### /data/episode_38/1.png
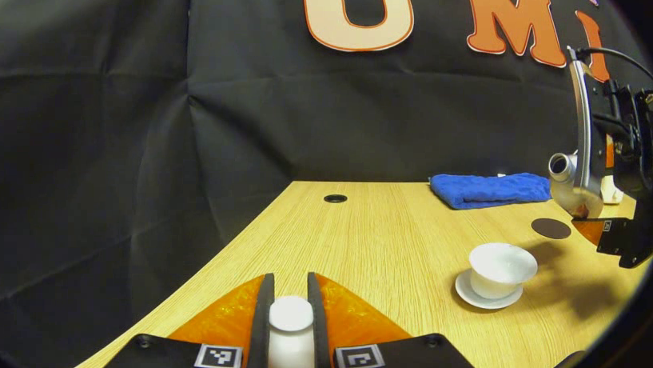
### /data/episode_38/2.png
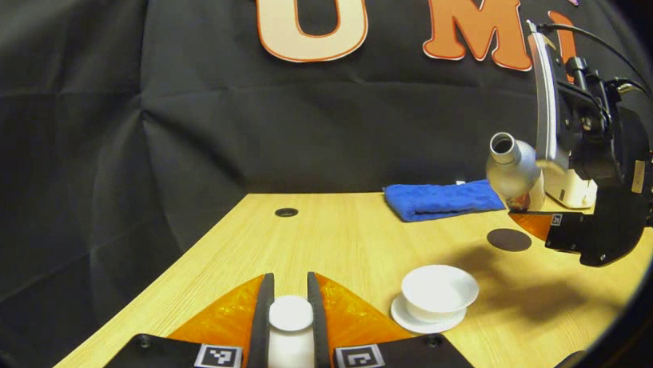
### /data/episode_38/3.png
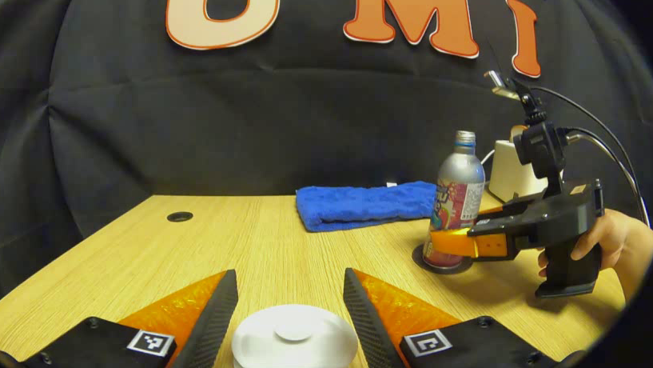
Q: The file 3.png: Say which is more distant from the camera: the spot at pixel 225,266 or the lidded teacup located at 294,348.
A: spot at pixel 225,266
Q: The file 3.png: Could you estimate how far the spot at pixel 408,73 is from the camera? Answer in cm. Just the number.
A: 53
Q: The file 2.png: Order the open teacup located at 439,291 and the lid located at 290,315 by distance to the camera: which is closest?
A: lid
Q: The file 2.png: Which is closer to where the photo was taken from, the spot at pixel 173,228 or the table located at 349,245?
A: table located at 349,245
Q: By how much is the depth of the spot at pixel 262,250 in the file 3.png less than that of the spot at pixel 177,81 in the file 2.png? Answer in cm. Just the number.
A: 18
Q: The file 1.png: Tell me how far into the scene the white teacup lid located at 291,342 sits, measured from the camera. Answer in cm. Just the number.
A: 9
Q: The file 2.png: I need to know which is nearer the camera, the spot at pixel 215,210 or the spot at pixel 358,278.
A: spot at pixel 358,278
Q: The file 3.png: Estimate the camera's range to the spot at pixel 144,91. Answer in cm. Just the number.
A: 44
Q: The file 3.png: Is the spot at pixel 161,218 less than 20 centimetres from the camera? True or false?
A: false
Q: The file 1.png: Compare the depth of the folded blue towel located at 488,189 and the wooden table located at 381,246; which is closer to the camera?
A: wooden table
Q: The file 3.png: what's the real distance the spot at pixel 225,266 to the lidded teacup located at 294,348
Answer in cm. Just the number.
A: 24
